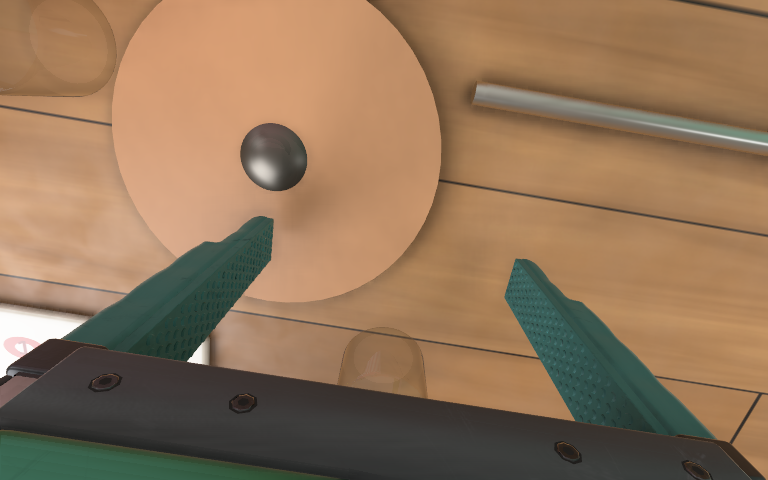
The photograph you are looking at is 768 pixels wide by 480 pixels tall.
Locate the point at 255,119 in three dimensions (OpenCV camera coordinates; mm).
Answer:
(-67, -63, 200)

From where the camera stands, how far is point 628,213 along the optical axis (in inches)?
9.13

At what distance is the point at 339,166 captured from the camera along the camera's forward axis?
208 millimetres

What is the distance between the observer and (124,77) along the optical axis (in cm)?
20.0

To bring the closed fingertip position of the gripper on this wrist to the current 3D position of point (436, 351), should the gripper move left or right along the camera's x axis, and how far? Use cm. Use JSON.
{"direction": "right", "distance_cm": 3.2}

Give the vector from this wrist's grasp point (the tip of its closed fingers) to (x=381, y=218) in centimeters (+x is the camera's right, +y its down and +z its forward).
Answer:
(-0.6, -2.2, 1.2)

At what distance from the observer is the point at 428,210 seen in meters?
0.220

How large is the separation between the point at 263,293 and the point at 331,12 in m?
0.161

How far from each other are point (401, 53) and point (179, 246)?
16.7cm

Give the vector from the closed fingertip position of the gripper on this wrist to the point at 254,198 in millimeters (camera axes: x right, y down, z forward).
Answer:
(-76, -33, 7)

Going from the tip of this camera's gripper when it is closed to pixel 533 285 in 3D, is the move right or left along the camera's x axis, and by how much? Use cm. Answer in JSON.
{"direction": "right", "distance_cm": 6.5}

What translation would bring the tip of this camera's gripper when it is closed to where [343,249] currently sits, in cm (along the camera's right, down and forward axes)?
(-2.8, -0.5, 1.9)

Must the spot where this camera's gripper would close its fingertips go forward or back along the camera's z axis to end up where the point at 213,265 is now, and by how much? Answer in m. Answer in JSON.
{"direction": "back", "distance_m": 0.068}

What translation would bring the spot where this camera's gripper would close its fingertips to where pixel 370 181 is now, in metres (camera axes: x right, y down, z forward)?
(-0.012, -0.042, 0.004)

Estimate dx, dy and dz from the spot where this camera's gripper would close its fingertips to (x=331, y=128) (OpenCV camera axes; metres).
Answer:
(-0.032, -0.068, -0.006)

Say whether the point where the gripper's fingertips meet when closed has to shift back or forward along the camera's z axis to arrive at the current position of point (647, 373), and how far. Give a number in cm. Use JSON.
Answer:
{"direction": "back", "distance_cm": 9.0}

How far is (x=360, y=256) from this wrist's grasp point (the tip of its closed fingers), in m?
0.028

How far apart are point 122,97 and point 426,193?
0.169 metres

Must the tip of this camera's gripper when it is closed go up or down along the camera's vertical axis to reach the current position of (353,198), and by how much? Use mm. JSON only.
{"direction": "up", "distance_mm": 33}

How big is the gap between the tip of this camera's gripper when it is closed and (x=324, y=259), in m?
0.045
